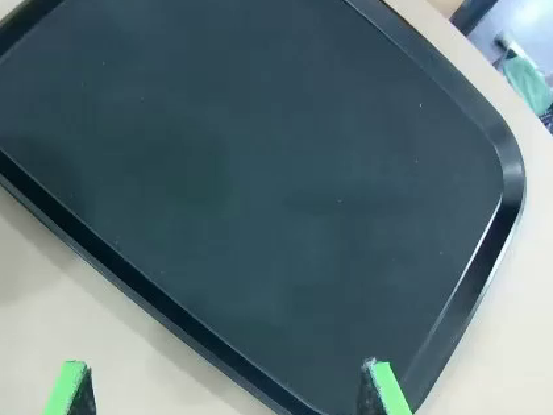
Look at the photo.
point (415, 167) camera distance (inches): 12
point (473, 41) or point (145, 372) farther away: point (473, 41)
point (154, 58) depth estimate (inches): 11
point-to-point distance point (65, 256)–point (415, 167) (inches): 9
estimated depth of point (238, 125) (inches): 11
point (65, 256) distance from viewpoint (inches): 9
